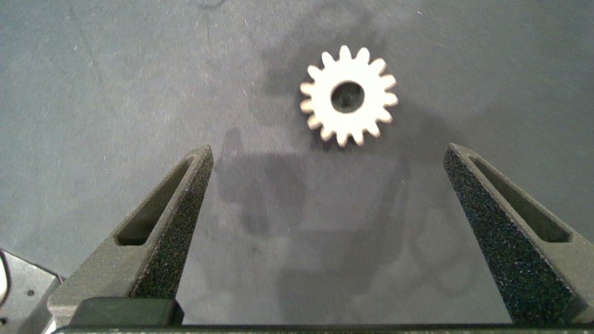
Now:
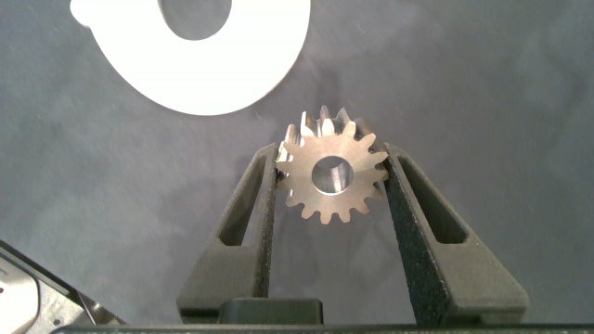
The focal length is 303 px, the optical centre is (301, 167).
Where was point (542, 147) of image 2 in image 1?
out of view
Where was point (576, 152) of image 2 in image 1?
out of view
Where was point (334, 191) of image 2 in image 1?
moved
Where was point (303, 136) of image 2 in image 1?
moved
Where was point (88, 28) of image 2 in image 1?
out of view
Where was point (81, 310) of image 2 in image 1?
[52, 277]
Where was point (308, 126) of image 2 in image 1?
moved
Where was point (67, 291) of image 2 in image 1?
[32, 260]
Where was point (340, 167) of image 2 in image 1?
moved
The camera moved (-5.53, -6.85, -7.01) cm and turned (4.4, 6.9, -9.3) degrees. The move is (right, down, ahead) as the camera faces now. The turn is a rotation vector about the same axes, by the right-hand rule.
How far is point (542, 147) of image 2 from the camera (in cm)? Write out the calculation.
Same point in image 1: out of view, so can't triangulate
Depth by eye ≈ 20.7 cm
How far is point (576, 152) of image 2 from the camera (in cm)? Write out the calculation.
Same point in image 1: out of view, so can't triangulate
Depth by eye ≈ 20.8 cm
